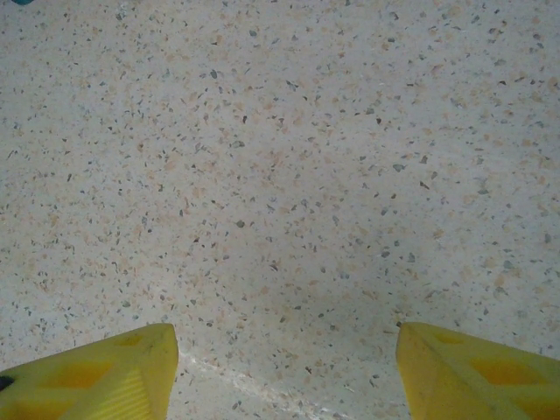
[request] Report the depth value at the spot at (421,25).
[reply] Roughly 14.0 cm.
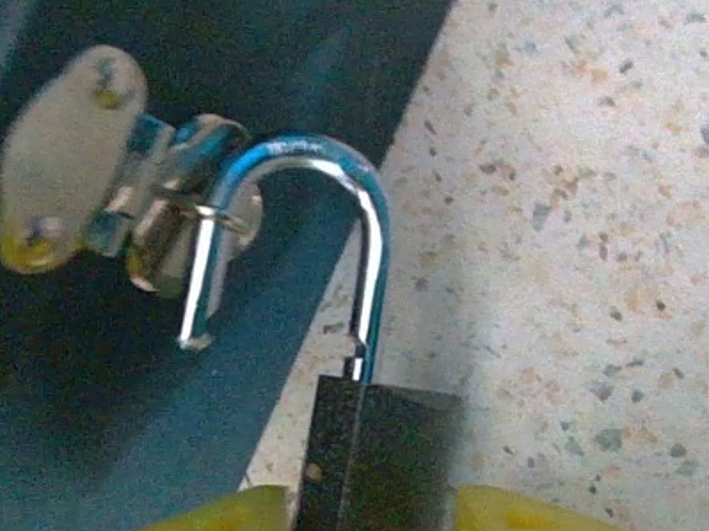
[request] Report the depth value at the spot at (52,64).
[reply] Roughly 6.1 cm.
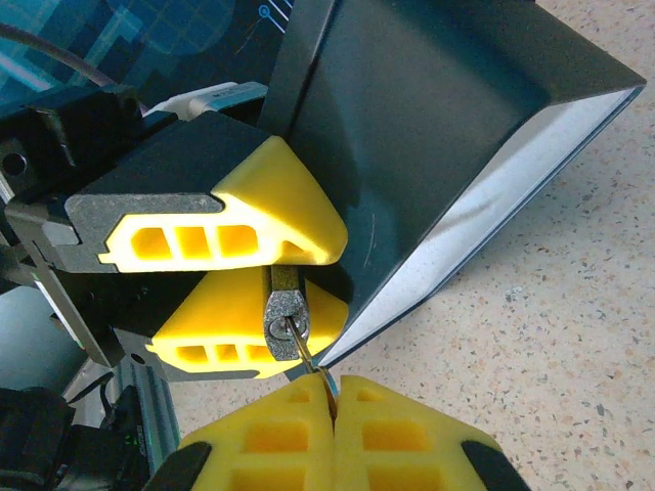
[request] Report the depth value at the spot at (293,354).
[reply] Roughly 11.9 cm.
